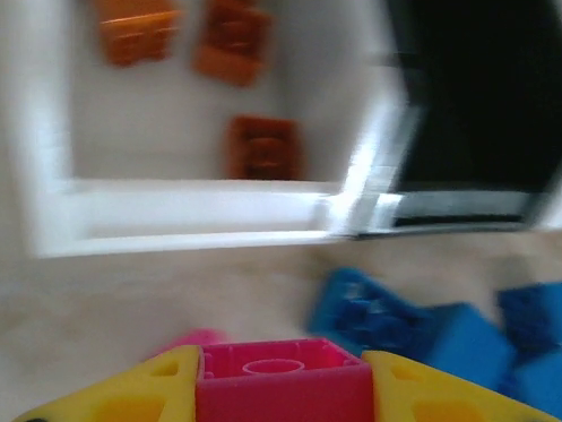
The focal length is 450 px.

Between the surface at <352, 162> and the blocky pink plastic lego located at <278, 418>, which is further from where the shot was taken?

the surface at <352, 162>

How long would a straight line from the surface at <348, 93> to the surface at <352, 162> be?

1.1 inches

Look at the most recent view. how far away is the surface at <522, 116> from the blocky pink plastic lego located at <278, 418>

9.1 inches

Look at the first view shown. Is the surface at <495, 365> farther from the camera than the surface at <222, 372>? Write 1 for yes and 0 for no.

1

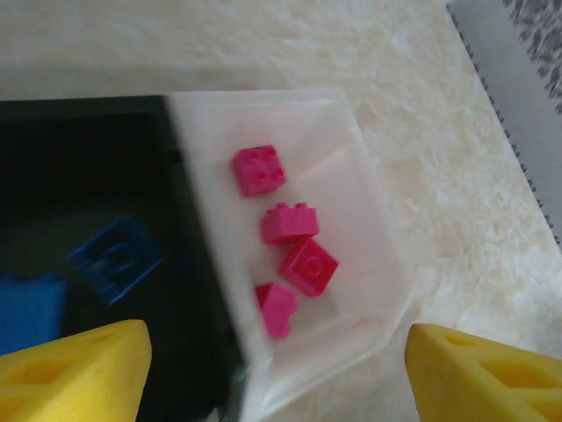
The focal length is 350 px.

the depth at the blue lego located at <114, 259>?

7.7 inches

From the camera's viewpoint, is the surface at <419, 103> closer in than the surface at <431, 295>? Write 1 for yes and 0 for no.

0

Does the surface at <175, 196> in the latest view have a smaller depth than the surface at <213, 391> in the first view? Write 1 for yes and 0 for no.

0

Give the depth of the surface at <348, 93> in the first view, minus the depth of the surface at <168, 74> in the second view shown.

-3.8 inches

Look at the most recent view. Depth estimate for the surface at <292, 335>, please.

9.9 inches

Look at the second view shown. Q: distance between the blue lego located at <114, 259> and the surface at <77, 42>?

6.4 inches

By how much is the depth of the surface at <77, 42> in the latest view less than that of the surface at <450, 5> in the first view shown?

1.5 inches

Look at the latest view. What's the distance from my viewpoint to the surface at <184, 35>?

11.3 inches

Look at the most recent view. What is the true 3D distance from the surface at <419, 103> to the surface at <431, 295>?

8.8 inches

